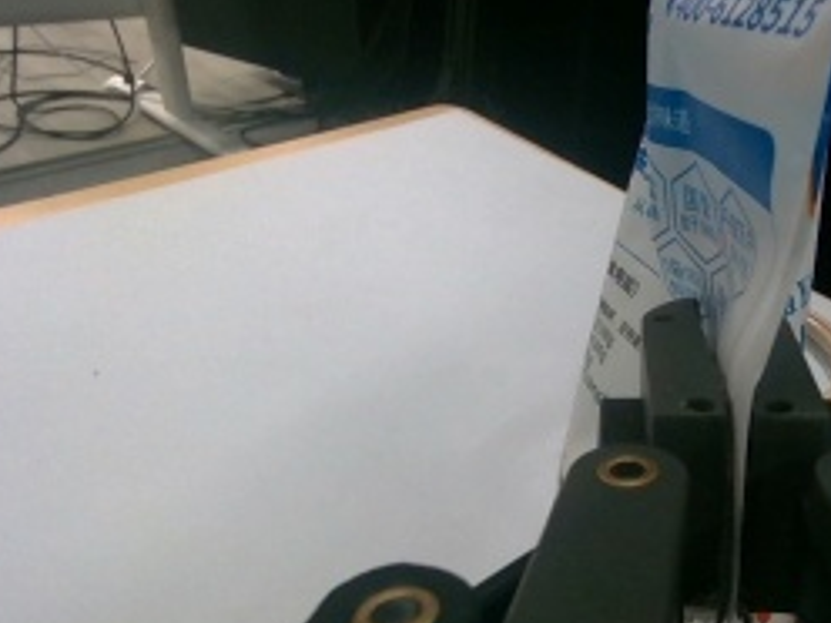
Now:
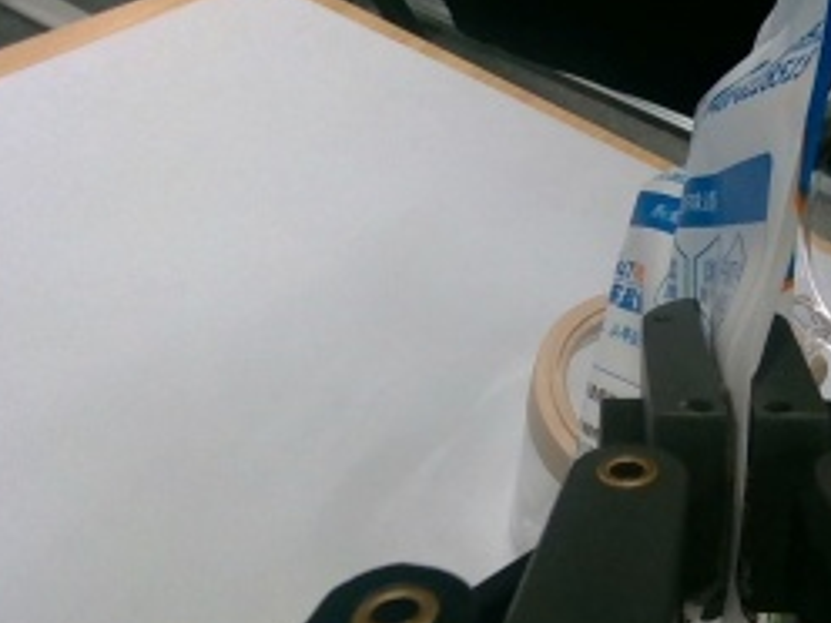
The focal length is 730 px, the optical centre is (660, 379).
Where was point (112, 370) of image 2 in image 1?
[340, 337]
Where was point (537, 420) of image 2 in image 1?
hidden
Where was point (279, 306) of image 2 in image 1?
[461, 314]
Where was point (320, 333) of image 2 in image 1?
[489, 335]
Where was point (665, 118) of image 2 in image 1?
hidden
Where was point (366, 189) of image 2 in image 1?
[529, 248]
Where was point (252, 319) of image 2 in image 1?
[441, 320]
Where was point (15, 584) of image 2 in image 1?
[265, 457]
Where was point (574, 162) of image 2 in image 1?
hidden
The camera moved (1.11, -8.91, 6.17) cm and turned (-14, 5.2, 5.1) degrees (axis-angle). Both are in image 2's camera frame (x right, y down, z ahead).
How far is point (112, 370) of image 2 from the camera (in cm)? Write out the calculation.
Match in image 1: (340, 337)
Lens distortion: small
Without the rotation = (340, 337) rotated by (14, -5.2, -5.1) degrees = (231, 181)
Shift in y = 181 - 370 = -189 px
Pixels from centre = 181 - 379 = -198 px
Depth = (focal length * move down - pixels from centre * move ahead) / shift = (730 * (-8.91) - (-198) * 6.17) / (-189) = (-6504.3 - (-1221.66)) / (-189) = -5282.64 / (-189) = 28.0 cm
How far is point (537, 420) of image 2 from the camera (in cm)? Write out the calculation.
Match in image 1: hidden, so can't triangulate
Estimated depth ≈ 20.6 cm
